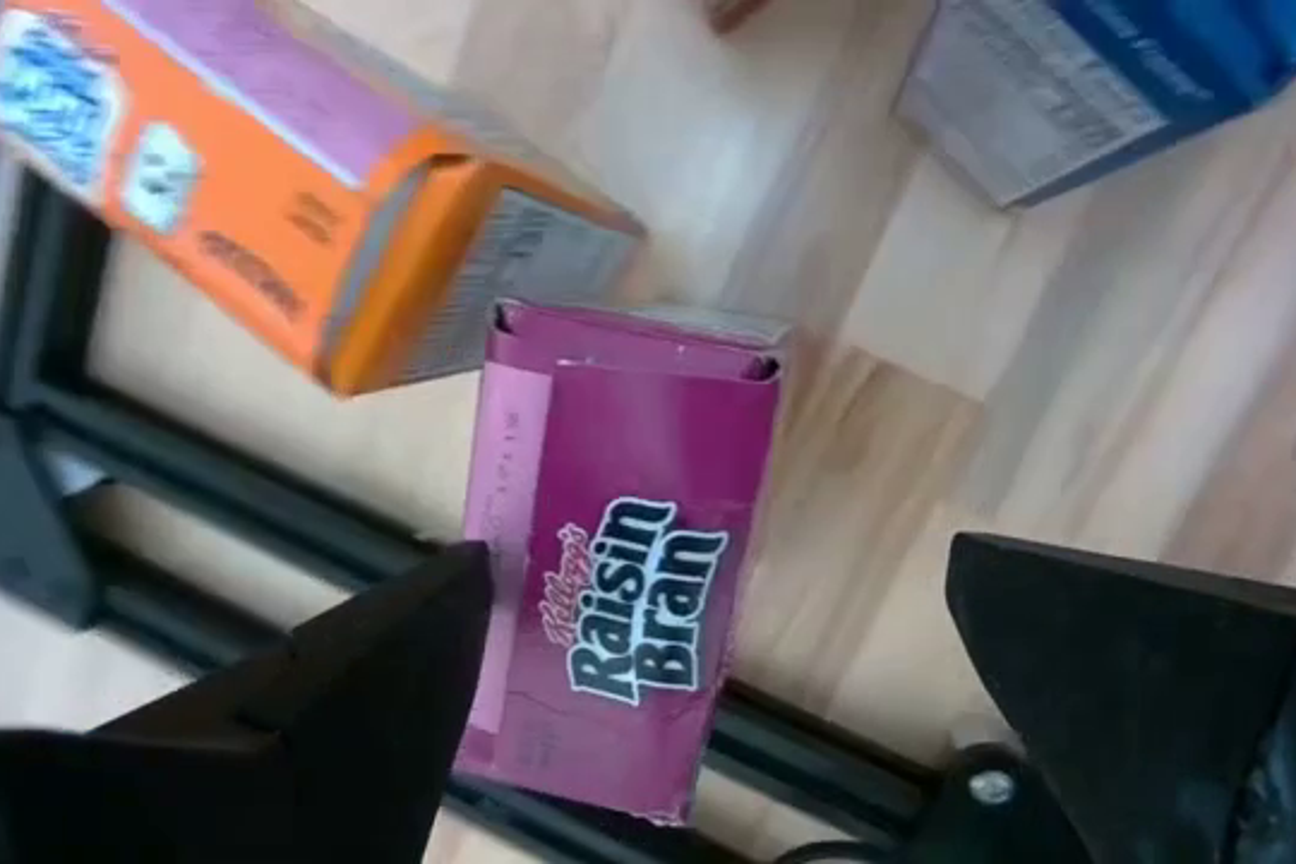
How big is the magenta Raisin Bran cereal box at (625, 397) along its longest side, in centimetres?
Probably 7.0 centimetres.
